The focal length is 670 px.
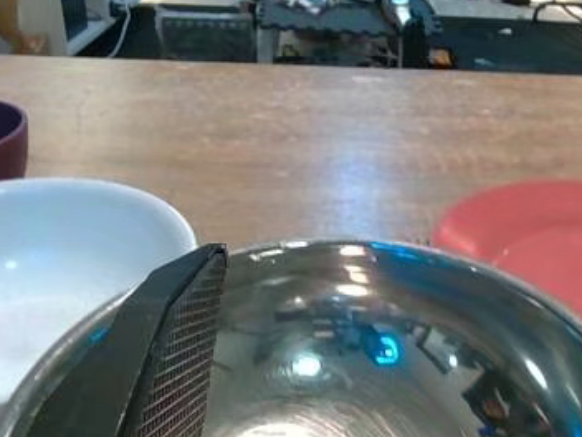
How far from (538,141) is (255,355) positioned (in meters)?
0.37

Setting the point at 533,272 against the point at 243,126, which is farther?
the point at 243,126

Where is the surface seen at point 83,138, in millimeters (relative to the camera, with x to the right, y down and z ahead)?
(-152, -60, 508)

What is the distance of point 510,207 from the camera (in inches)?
15.53

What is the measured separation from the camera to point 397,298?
0.792ft

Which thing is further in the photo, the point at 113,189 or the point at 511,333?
the point at 113,189

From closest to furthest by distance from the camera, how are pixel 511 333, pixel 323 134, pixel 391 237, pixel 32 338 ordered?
pixel 511 333 → pixel 32 338 → pixel 391 237 → pixel 323 134

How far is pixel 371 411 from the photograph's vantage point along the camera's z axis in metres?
0.23

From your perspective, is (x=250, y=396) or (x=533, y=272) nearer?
(x=250, y=396)

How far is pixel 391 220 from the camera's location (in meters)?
0.41

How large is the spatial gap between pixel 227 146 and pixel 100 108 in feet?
0.43

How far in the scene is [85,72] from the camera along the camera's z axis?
64.1 cm

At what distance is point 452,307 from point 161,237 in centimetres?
14.5

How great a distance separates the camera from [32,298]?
325 millimetres

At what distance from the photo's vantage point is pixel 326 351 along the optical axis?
9.56 inches

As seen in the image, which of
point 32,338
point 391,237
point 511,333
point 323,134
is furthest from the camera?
point 323,134

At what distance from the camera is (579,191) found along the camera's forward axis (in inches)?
16.24

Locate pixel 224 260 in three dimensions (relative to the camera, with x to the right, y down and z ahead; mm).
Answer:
(-11, 7, 111)

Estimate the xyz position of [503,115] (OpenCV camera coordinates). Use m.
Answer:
(0.187, -0.091, 0.571)

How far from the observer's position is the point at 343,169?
0.47m

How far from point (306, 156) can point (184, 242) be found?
20.4cm

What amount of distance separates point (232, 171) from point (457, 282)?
0.849 feet
